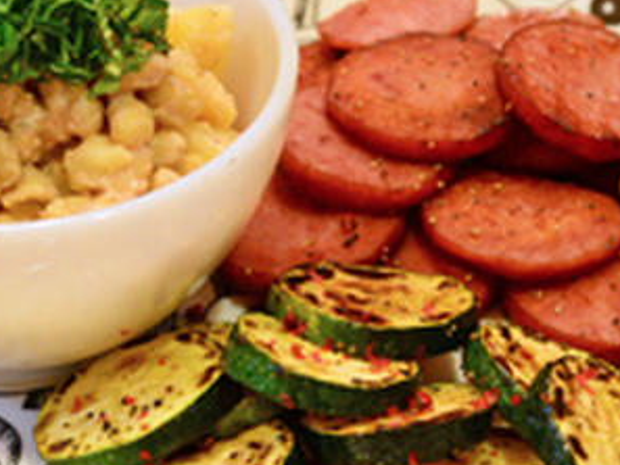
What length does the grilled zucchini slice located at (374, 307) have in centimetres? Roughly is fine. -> 4 cm.
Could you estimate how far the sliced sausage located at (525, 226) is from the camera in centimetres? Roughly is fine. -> 52 cm.
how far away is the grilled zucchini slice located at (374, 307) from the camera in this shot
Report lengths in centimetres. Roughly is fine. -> 48 cm.
